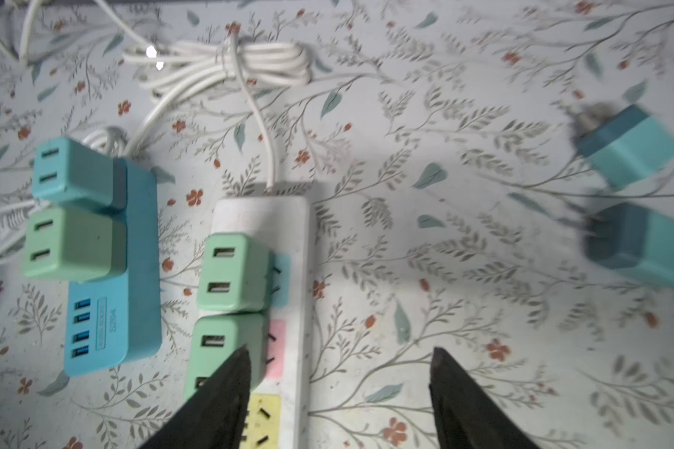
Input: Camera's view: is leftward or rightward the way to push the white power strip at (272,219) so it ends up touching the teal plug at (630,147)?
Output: rightward
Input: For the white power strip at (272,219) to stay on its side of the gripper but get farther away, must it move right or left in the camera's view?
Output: left
